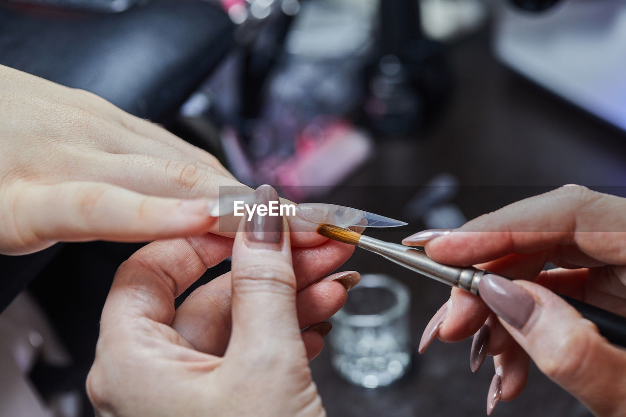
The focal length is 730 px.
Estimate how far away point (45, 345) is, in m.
0.303
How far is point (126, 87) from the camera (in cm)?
26.1
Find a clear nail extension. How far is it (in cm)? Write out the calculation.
Pixel: (343, 215)
Edges: (295, 209), (406, 224)
Size in pixels = √((406 - 295)² + (224 - 209)²) = 112 px
True size ≈ 3.5 cm
Depth = focal length × true size / size in pixels = 730 × 3.5 / 112 = 22.8 cm
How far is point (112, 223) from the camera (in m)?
0.190
